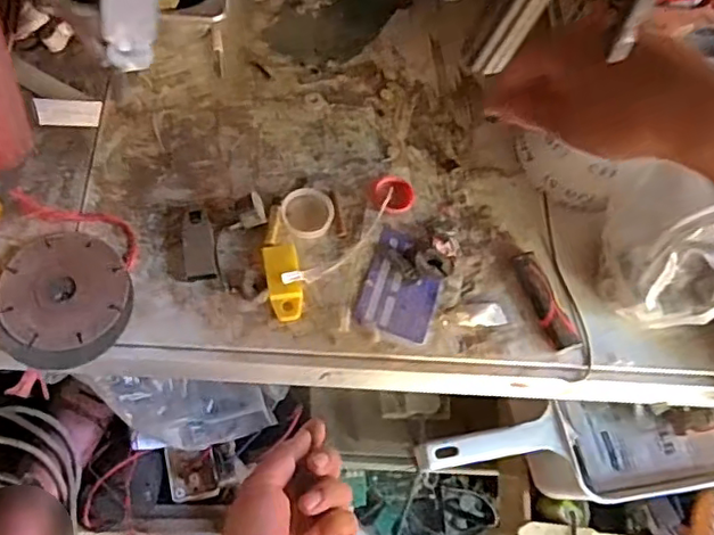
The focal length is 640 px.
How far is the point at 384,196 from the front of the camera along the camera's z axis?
52.1 cm

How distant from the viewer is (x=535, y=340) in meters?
0.48

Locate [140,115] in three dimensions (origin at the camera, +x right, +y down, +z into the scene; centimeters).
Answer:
(-18.6, -13.1, 53.0)

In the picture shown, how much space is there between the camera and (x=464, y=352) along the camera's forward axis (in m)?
0.47

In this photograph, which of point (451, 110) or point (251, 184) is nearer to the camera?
point (251, 184)

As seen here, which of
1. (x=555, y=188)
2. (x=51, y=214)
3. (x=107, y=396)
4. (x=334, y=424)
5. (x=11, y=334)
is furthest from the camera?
(x=334, y=424)

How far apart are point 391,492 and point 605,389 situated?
859 millimetres

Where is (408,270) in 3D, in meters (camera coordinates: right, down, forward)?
(0.038, 0.002, 0.490)

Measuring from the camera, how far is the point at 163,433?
2.089 ft

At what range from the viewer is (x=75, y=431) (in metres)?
0.66

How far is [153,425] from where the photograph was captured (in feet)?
2.08

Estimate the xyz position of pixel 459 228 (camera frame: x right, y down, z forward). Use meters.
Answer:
(0.081, -0.031, 0.522)

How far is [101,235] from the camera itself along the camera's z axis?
1.558ft

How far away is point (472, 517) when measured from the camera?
1.30 meters

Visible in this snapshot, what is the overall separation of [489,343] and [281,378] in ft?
0.50

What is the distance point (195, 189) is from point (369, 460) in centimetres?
49.1

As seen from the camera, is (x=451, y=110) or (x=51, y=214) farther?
(x=451, y=110)

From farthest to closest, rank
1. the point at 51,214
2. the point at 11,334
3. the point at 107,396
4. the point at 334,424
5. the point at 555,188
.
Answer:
1. the point at 334,424
2. the point at 107,396
3. the point at 555,188
4. the point at 51,214
5. the point at 11,334

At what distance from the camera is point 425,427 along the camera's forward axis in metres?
0.83

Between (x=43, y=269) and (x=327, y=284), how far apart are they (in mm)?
213

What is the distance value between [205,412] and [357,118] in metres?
0.34

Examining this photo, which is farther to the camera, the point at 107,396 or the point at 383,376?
the point at 107,396

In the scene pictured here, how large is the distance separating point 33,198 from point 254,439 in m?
0.35
